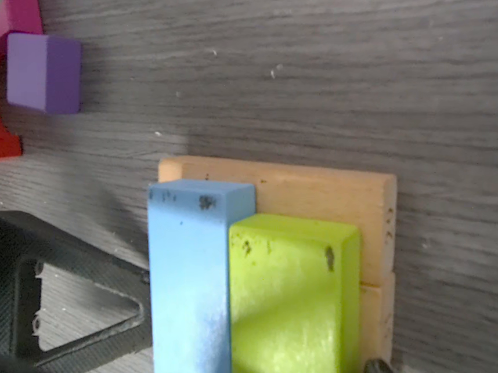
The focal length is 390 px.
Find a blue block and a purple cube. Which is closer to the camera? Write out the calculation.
Blue block: at (194, 207), depth ≈ 10.4 cm
Purple cube: at (43, 58), depth ≈ 15.5 cm
Comparison: 10.4 < 15.5
Closer: blue block
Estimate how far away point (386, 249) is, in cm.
9.7
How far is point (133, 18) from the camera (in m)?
0.150
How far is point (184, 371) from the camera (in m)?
0.109
